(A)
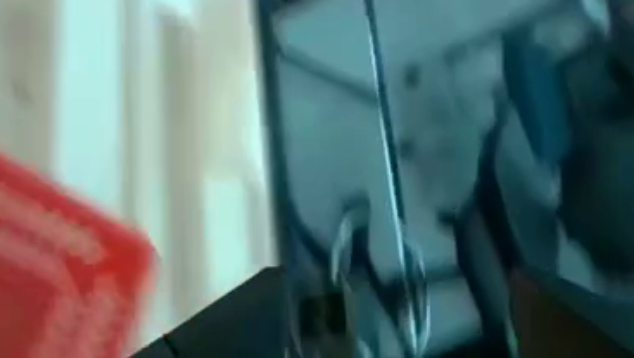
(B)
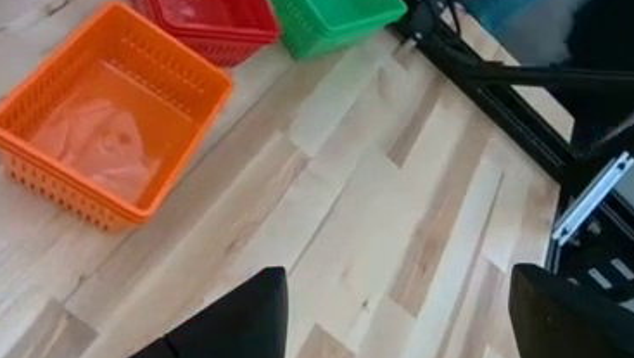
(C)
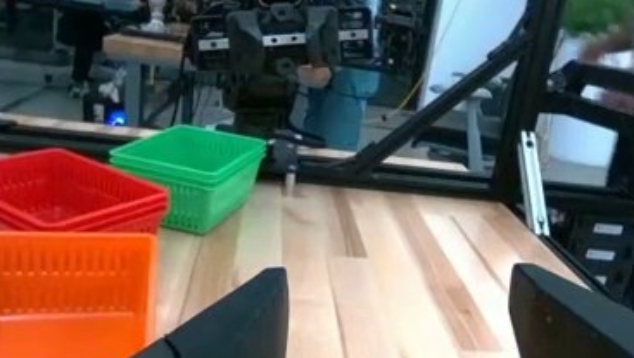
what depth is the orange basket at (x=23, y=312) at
38.1 cm
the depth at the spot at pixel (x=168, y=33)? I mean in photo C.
225.2 cm
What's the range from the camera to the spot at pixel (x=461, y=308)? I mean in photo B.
59.3 cm
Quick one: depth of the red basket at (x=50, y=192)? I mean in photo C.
53.8 cm
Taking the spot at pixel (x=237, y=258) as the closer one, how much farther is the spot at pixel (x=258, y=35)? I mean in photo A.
7.9 cm
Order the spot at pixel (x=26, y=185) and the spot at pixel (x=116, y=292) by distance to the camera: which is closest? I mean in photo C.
The spot at pixel (x=116, y=292)
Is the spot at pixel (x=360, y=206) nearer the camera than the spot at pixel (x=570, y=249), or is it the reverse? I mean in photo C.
The spot at pixel (x=360, y=206)
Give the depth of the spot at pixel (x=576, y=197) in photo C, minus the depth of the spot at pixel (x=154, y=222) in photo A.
52.9 cm
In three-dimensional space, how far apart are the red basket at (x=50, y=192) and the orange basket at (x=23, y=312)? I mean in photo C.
18.3 cm
